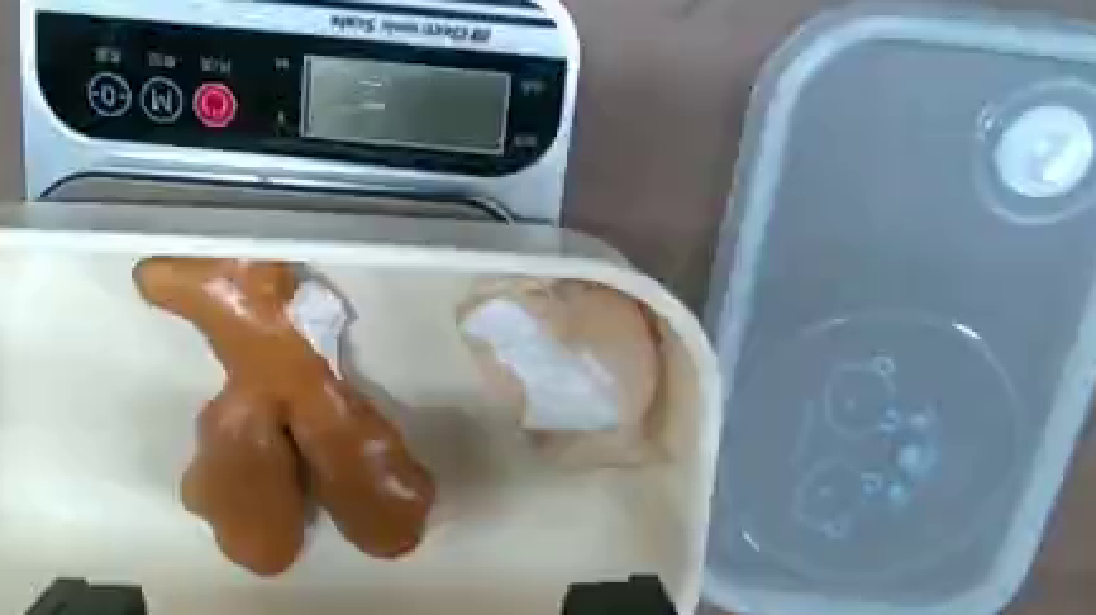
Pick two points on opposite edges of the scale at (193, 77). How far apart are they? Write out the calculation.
Physical size ~ 14.6 cm
Opposite edges: (23, 70), (572, 95)
Size in the image = sqrt((572 - 23)**2 + (95 - 70)**2) = 550 px
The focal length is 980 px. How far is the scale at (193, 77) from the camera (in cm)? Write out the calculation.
Distance = focal length * physical size / size in the image = 980 * 14.6 / 550 = 26.0 cm
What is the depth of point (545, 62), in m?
0.25
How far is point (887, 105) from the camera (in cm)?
26.8
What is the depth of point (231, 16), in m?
0.25
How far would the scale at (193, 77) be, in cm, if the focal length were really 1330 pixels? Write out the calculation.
Distance = focal length * physical size / size in the image = 1330 * 14.6 / 550 = 35.3 cm
